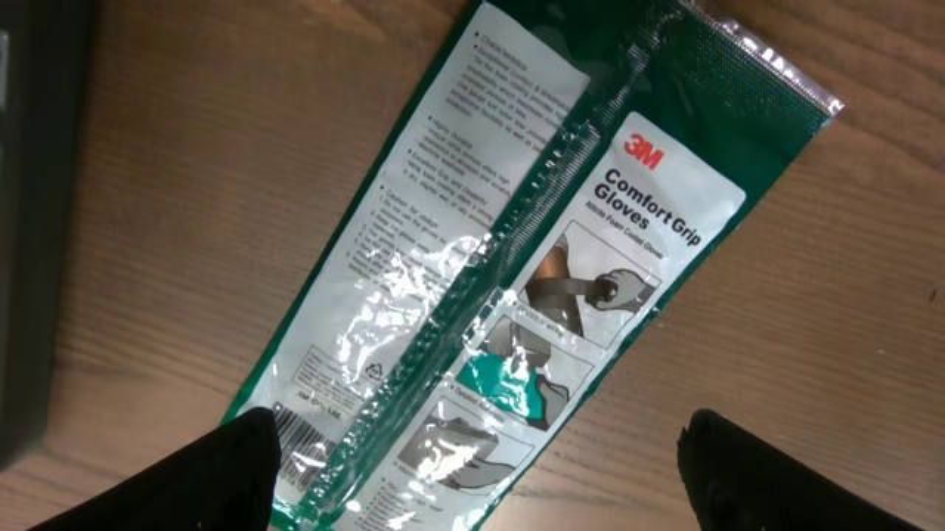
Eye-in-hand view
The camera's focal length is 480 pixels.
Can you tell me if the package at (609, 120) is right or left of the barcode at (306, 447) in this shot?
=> right
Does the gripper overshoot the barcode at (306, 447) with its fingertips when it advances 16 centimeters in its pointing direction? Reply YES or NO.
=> YES
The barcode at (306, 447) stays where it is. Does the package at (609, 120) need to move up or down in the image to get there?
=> down
